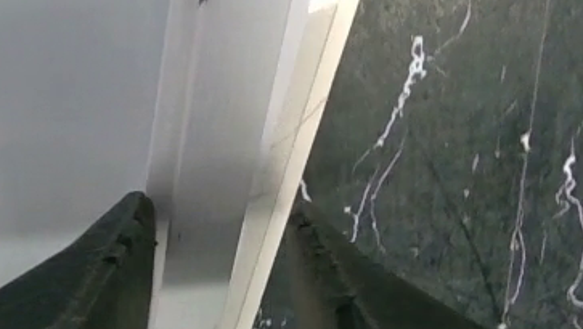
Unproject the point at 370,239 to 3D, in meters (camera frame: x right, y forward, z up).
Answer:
(0.019, 0.176, -0.019)

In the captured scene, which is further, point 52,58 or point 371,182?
point 371,182

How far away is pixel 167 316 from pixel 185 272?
0.048 ft

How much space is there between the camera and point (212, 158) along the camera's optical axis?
0.478ft

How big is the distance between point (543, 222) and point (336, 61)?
73mm

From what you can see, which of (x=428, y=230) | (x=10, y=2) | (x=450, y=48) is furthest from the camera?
(x=428, y=230)

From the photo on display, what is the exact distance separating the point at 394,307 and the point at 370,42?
7.4 centimetres

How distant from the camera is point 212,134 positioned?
0.14 meters

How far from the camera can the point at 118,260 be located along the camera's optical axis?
0.342 feet

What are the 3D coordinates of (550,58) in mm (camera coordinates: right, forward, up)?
(57, 157, 24)

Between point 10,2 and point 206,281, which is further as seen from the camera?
point 206,281

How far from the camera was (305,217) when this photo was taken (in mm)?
130

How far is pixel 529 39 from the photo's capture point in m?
0.15

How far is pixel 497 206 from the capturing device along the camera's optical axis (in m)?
0.18

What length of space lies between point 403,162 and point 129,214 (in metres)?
0.07

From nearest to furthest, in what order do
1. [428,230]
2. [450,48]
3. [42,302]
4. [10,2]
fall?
[42,302], [10,2], [450,48], [428,230]

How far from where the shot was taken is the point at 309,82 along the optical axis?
14.7cm

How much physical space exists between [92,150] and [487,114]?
90 millimetres

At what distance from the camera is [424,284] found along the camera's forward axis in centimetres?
18.7

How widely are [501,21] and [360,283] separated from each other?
7.9 centimetres

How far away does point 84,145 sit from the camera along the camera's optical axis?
5.86 inches

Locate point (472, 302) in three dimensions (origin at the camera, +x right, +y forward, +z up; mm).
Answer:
(48, 193, -37)

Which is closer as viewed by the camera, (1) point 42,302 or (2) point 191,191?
(1) point 42,302
